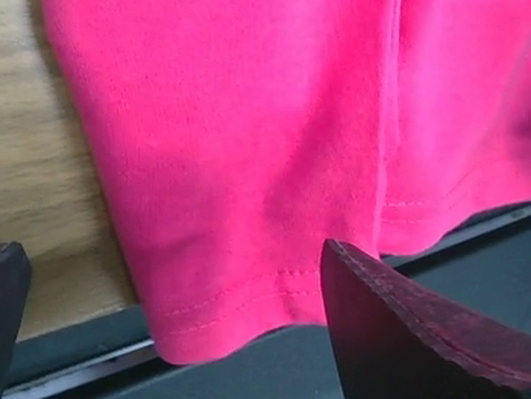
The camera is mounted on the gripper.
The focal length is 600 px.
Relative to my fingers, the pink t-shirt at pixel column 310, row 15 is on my right.
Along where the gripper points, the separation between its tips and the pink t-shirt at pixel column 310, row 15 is 57 mm.
